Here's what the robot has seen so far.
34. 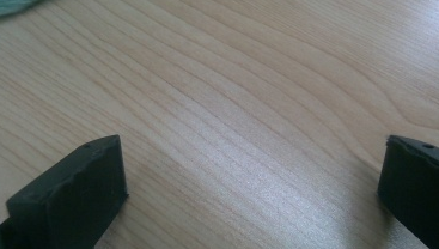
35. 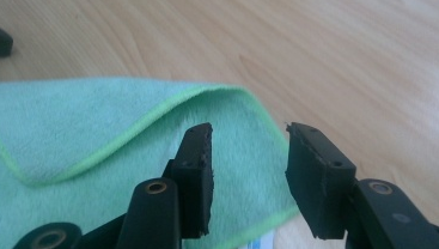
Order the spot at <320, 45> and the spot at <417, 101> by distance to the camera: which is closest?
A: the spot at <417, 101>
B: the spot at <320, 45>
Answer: A
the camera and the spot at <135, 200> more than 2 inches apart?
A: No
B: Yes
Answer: B
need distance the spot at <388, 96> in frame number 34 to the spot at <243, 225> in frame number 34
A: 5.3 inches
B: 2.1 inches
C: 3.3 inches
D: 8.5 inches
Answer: C
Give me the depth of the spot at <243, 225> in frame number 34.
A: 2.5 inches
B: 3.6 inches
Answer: B
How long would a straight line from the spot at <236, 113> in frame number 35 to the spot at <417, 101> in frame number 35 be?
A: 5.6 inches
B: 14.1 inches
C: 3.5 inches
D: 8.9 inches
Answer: A
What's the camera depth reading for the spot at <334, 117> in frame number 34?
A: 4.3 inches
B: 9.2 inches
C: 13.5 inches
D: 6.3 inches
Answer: A
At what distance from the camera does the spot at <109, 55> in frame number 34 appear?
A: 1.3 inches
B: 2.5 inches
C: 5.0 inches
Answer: C
